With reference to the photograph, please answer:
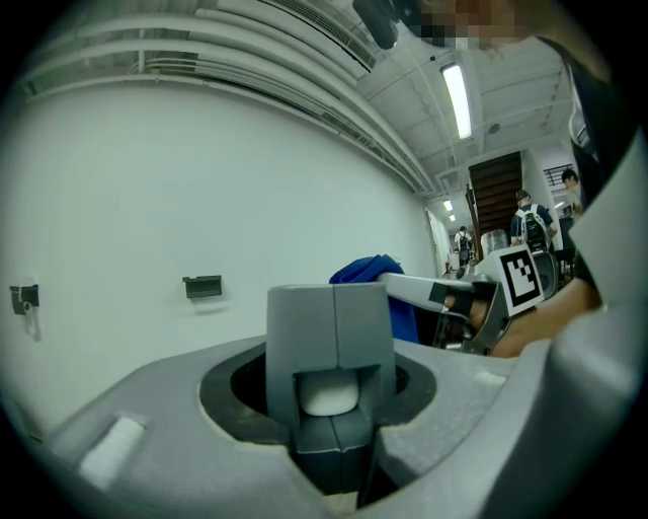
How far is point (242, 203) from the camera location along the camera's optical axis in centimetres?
81.7

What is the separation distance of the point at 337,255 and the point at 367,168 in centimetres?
143.5

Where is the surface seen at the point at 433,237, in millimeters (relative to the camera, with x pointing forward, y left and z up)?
(3439, -2956, 502)

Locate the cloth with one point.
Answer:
[370, 274]

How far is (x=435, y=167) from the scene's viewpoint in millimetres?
2504

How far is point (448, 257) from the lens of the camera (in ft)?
15.91

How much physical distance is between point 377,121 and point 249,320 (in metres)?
2.08

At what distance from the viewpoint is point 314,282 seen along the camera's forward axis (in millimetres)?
1042

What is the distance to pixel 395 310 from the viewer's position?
0.554 feet

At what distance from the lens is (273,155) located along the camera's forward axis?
993mm

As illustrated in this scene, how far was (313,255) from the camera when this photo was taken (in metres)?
1.07

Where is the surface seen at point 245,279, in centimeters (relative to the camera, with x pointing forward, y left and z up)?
(76.9, 39.9, -12.0)

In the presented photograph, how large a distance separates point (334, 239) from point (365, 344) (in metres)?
1.19

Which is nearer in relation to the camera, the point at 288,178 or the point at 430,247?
the point at 288,178

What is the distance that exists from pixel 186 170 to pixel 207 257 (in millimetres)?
518

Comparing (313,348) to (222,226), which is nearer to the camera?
(313,348)

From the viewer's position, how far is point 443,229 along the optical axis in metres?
4.64
